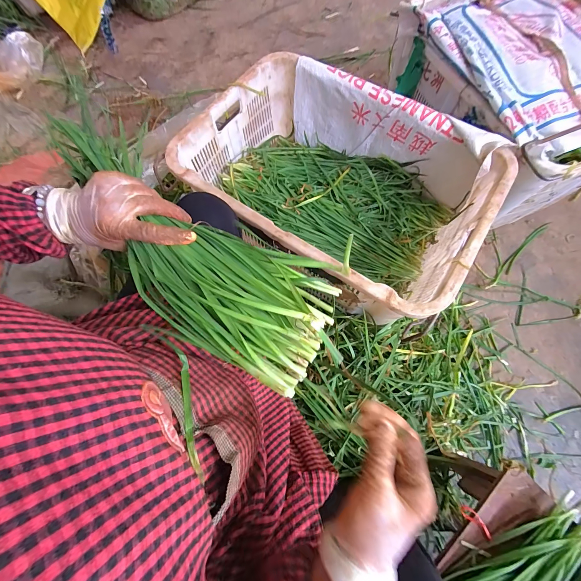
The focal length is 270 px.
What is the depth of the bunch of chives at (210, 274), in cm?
32.1
